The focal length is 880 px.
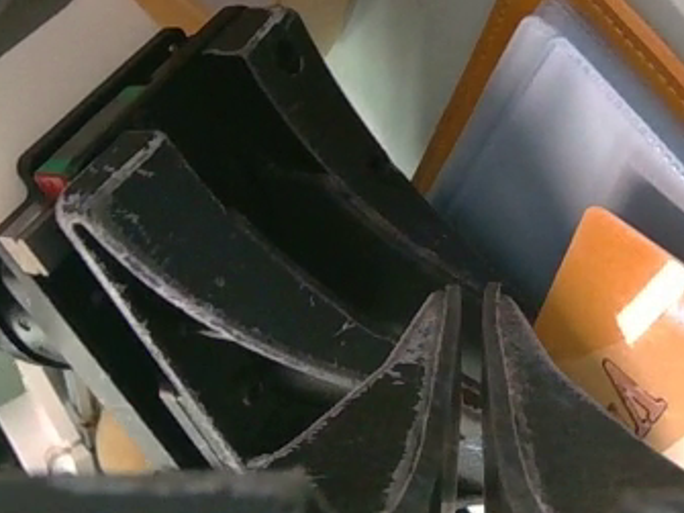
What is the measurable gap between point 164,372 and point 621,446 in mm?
133

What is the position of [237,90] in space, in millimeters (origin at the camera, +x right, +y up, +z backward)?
(-21, 34, -185)

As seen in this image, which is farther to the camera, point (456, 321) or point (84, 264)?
point (84, 264)

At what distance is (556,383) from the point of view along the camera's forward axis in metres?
0.100

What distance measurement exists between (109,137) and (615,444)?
121mm

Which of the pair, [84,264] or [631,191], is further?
[84,264]

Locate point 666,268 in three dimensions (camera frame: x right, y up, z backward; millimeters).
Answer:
(58, -2, -152)

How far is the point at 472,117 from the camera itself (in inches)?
7.47

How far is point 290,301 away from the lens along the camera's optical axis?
6.88 inches

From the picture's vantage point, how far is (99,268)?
0.165 m

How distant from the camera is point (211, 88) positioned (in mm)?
187

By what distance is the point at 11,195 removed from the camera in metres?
0.173

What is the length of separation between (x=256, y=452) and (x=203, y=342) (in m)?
0.028

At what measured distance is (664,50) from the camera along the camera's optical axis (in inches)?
5.93

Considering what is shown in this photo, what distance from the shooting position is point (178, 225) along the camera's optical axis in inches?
6.53

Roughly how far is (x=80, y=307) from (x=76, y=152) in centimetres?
3.2

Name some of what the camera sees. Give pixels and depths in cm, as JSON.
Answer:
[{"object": "rocket logo", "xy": [636, 397], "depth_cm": 17.4}]

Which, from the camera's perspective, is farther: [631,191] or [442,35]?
[442,35]
